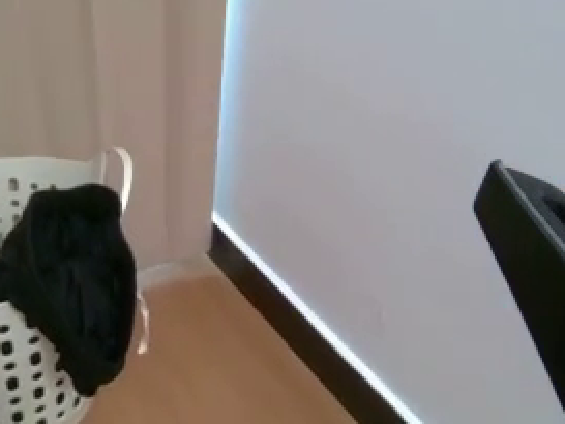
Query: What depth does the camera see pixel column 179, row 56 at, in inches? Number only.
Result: 42.7
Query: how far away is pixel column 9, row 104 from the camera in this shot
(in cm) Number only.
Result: 97.5
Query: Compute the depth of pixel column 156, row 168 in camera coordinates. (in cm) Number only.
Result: 118.0
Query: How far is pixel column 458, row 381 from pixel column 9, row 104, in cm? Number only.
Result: 73.7
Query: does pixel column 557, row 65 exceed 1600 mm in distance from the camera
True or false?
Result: False.
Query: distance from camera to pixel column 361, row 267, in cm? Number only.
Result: 98.0
